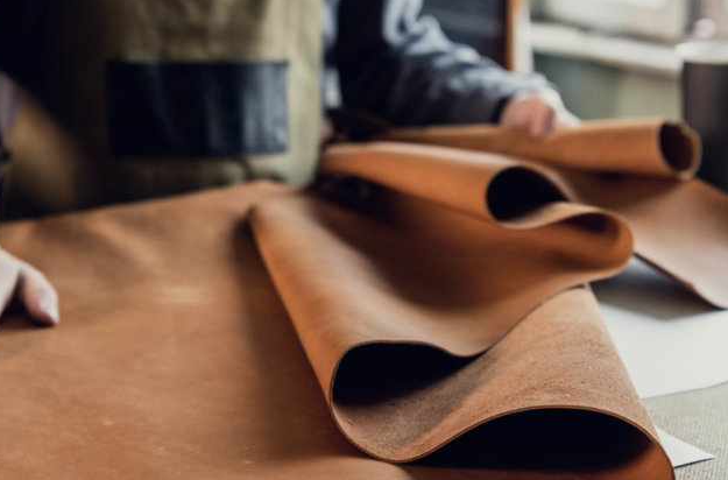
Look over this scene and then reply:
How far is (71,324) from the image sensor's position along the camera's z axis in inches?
30.3

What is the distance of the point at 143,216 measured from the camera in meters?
1.01

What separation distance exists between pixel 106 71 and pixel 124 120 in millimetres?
63

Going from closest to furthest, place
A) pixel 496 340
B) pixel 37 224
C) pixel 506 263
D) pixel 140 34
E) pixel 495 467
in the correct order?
pixel 495 467 → pixel 496 340 → pixel 506 263 → pixel 37 224 → pixel 140 34

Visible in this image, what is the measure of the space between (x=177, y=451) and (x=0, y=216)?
2.64 ft

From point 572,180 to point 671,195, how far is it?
0.33 feet

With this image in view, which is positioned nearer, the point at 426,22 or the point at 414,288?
the point at 414,288

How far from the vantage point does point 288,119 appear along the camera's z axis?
1265 millimetres

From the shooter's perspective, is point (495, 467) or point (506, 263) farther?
point (506, 263)

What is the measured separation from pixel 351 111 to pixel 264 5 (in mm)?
177

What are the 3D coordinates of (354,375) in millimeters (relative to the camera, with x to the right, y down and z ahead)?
(-7, 94, 662)

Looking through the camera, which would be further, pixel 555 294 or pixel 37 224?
pixel 37 224

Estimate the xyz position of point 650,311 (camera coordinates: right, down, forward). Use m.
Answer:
(0.24, 0.06, 0.81)

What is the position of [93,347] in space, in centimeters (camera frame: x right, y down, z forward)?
(-21, 8, 72)

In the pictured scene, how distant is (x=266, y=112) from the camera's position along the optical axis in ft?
4.09

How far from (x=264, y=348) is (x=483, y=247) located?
0.23 m

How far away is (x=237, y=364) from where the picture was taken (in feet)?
2.28

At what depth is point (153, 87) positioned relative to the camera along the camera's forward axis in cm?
118

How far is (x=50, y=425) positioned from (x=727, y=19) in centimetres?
187

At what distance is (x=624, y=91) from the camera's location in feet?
7.74

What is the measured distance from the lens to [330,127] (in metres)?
1.44

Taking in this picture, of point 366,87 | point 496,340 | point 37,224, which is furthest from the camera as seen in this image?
point 366,87

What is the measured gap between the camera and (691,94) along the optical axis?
1.11 meters
